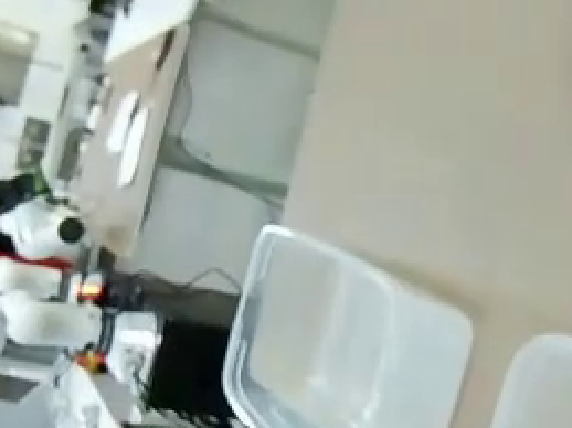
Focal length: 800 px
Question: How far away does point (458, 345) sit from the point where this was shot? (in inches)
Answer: approx. 27.3 inches

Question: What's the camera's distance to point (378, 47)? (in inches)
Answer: approx. 38.7 inches

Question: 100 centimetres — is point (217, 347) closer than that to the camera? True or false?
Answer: false

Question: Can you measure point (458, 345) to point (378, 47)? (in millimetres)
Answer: approx. 437 millimetres

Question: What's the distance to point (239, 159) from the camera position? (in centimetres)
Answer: approx. 296.3 centimetres

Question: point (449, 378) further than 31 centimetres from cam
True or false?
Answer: true

